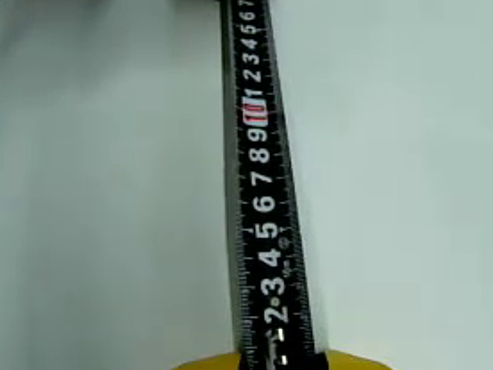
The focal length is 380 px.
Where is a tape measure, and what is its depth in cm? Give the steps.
Location: (268, 265)
Opposite edges: (229, 188), (291, 180)
Apparent size = √((291 − 229)² + (188 − 180)²) = 63 px
True size ≈ 2.2 cm
Depth = focal length × true size / apparent size = 380 × 2.2 / 63 = 13.3 cm
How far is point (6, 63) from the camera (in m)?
0.183
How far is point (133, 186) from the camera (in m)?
0.152
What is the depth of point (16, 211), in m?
0.146
